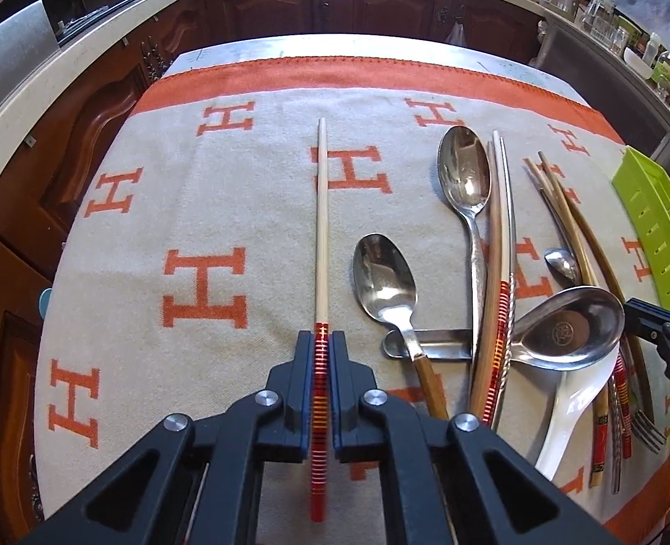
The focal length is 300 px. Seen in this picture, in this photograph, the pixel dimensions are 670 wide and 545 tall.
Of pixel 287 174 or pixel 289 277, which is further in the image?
pixel 287 174

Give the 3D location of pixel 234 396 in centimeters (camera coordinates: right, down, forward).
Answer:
(-4.4, 5.5, 11.8)

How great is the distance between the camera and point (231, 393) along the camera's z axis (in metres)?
0.118

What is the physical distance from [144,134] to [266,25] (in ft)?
2.341

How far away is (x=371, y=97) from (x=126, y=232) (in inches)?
8.55

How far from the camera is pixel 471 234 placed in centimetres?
15.6

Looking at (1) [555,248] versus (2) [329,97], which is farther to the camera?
(2) [329,97]

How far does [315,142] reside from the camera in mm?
190

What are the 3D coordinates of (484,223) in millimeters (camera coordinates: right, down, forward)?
(92, -29, 164)

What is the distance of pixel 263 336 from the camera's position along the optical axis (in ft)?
0.430

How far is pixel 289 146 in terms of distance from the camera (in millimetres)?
187

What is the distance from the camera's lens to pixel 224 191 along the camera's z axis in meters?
0.168

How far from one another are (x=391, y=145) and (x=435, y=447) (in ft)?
0.607

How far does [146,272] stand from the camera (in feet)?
0.465

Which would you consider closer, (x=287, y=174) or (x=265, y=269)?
(x=265, y=269)

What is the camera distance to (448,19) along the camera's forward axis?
0.611 meters

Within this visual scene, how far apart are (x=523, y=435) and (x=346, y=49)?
395 millimetres

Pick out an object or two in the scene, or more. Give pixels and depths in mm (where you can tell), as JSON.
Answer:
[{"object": "steel ladle", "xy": [571, 330], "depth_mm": 111}, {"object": "fork", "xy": [646, 431]}, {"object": "orange-and-cream H-pattern cloth", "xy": [205, 226], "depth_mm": 157}, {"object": "pale chopstick", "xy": [321, 226], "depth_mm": 158}]
